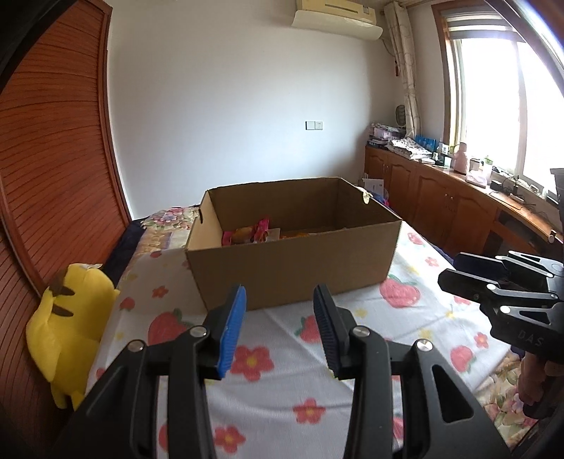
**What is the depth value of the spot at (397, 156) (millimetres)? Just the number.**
1620

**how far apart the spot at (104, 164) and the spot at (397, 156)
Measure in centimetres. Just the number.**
209

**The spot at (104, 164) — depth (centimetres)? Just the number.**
75

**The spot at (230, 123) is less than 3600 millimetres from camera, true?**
Yes.

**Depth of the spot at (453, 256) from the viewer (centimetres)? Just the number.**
116

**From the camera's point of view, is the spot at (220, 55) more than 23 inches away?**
Yes.

